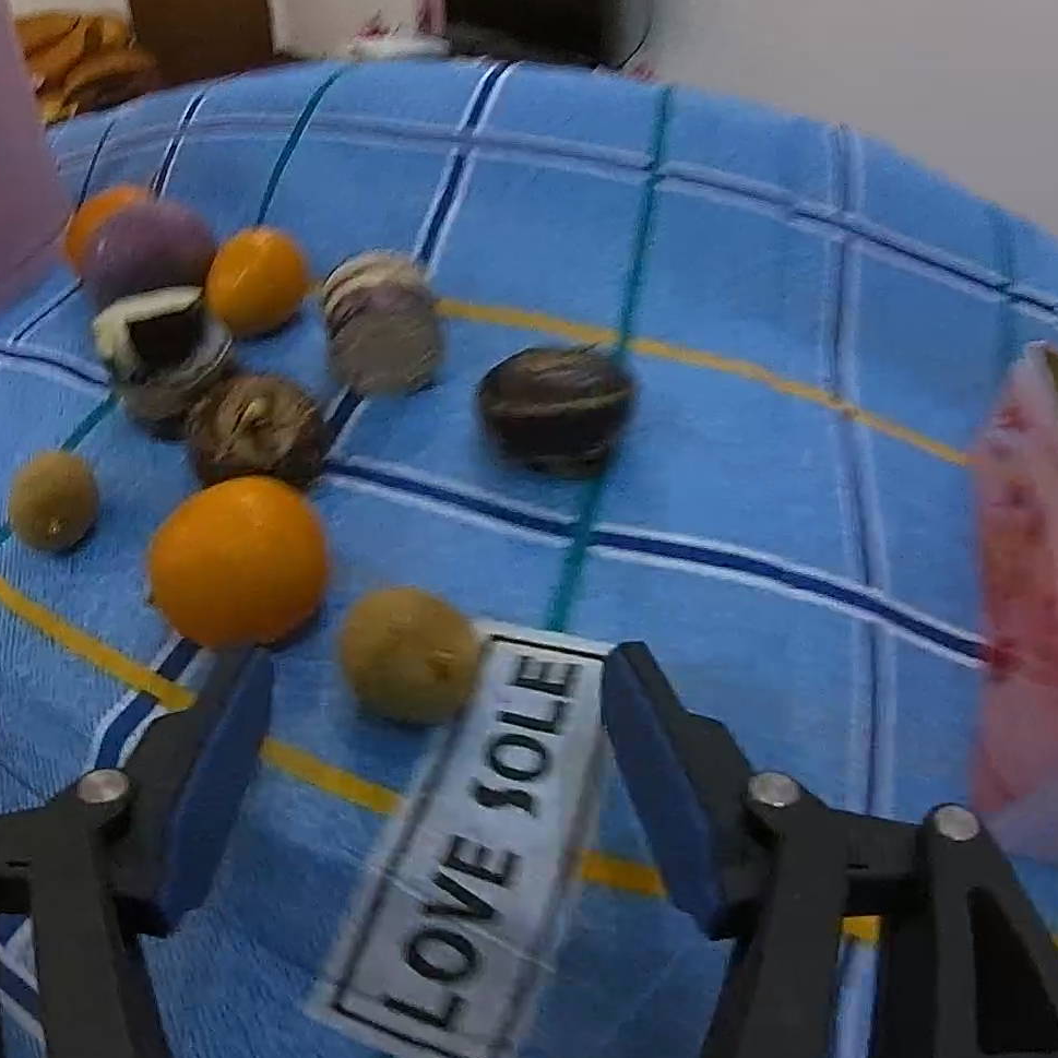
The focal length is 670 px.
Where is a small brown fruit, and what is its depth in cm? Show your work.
Position in the image: (409, 655)
Edge pixels: (337, 638), (476, 673)
Size in pixels = √((476 − 337)² + (673 − 638)²) = 143 px
True size ≈ 2.8 cm
Depth = focal length × true size ÷ size in pixels = 670 × 2.8 ÷ 143 = 13.1 cm
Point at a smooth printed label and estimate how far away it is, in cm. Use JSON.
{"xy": [480, 841], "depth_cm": 11.4}
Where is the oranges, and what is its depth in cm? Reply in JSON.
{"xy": [238, 557], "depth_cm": 13.3}
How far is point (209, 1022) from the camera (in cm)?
8.9
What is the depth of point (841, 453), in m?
0.178
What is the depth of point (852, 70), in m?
0.927
